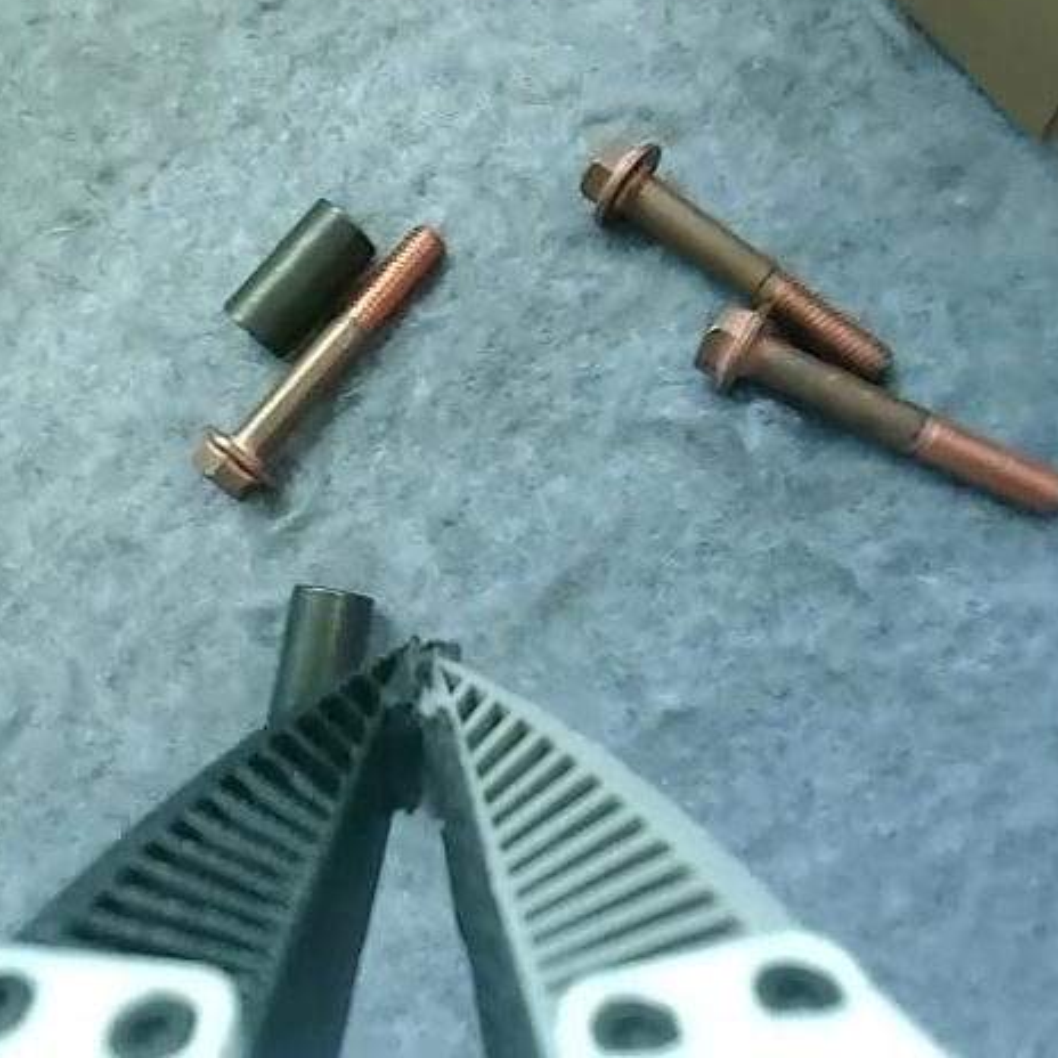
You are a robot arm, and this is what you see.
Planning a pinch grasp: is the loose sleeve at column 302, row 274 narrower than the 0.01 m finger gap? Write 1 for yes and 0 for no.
0
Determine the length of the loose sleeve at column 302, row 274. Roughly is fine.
About 0.03 m
